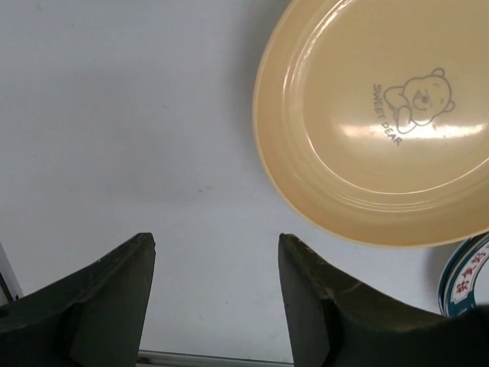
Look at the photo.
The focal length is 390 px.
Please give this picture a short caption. Bear plate near gripper fingers
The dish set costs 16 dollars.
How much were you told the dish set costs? The dish set costs 16 dollars.
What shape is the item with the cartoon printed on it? It looks round, though part of it is out of view.
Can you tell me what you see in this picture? I see a pale surface with a yellowish plate decorated with a bear, part of a patterned round item at the right edge, and my dark gripper fingers at the bottom.
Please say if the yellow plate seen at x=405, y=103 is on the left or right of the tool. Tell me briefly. Easy: right.
